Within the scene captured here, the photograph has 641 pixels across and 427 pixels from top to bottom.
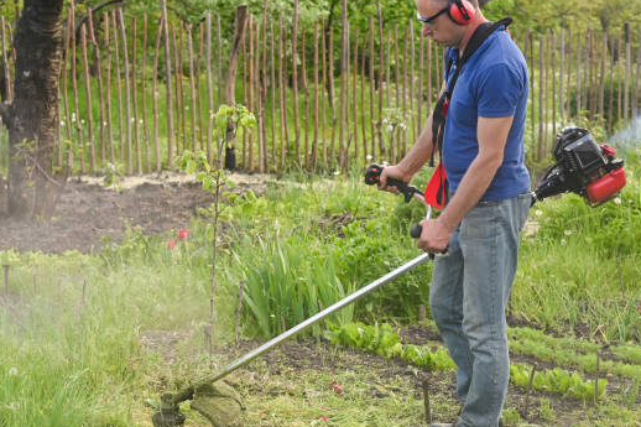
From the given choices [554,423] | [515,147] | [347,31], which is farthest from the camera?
[347,31]

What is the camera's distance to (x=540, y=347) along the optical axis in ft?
14.3

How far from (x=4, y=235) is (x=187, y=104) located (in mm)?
10495

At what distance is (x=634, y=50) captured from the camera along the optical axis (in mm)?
29506

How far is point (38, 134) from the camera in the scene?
21.9 feet

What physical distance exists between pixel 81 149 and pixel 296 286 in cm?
364

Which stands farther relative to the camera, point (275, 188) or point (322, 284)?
point (275, 188)

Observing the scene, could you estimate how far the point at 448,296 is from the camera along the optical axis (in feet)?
10.5

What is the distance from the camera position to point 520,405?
372 centimetres

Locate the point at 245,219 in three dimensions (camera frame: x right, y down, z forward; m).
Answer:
(-0.52, 0.04, 5.76)

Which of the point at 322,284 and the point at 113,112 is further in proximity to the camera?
the point at 113,112

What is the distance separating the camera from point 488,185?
109 inches

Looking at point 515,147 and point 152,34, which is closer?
point 515,147

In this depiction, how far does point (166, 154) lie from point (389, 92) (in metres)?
3.12

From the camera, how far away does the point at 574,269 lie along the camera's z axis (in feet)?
18.2

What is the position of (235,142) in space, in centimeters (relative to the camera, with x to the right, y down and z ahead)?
(-102, -85, 994)

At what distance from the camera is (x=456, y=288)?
319 cm

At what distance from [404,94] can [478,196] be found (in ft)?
24.2

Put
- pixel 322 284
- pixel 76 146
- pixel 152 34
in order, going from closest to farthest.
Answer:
1. pixel 322 284
2. pixel 76 146
3. pixel 152 34

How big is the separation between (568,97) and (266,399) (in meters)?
8.32

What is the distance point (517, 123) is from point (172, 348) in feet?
7.49

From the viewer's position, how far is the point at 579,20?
2291cm

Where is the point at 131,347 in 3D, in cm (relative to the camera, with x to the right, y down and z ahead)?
(-88, 62, 385)
